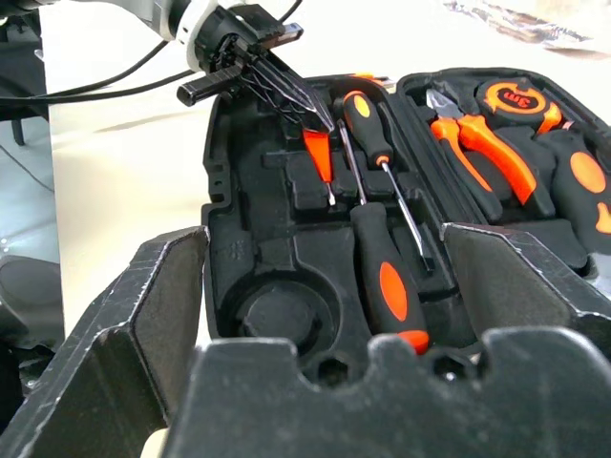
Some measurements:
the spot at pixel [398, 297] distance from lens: 7.2 inches
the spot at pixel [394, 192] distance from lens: 9.5 inches
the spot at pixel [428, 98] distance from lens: 12.1 inches
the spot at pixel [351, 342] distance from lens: 6.7 inches
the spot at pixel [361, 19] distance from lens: 18.1 inches
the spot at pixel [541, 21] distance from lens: 15.8 inches
